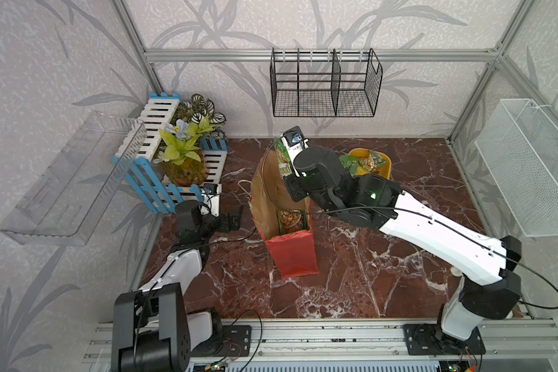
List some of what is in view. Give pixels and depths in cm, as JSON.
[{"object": "green soup packet front", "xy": [291, 220], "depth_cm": 95.9}, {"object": "aluminium front rail", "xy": [258, 340], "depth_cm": 75.8}, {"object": "blue white slatted rack", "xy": [135, 161], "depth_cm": 79.3}, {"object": "clear acrylic shelf", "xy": [67, 202], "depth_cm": 68.5}, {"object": "glass vase with plants", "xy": [195, 117], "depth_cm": 89.9}, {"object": "black wire basket", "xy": [303, 83], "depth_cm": 108.3}]
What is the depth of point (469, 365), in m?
0.72
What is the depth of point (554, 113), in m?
0.77
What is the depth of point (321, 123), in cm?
122.7
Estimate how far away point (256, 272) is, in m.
0.87
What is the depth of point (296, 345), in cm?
74.8
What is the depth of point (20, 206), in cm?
56.8
